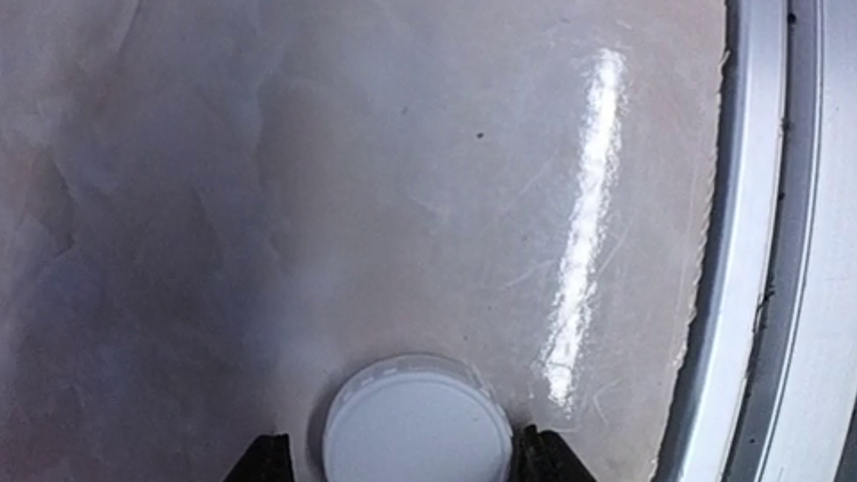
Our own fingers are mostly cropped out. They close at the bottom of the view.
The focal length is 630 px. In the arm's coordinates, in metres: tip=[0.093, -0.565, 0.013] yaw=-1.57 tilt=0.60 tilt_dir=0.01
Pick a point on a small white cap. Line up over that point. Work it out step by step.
Small white cap: pixel (418, 438)
Spot straight below the gripper: (406, 461)
Error right in the image ≈ 0.002 m
Error up in the image ≈ 0.007 m
Image right, in the arm's axes = (cos(yaw), sin(yaw)) = (cos(-1.57), sin(-1.57)) = (0.001, -1.000)
Image up, in the arm's axes = (-sin(yaw), cos(yaw)) = (1.000, 0.001)
Move = error right · image right + error up · image up = 0.002 · (0.001, -1.000) + 0.007 · (1.000, 0.001) = (0.007, -0.002) m
Target = tip + move = (0.093, -0.565) + (0.007, -0.002) = (0.100, -0.567) m
Distance to move = √(0.007² + (-0.002)²) = 0.007 m
Lined up to begin with (within 0.02 m)? 0.007 < 0.02, so yes
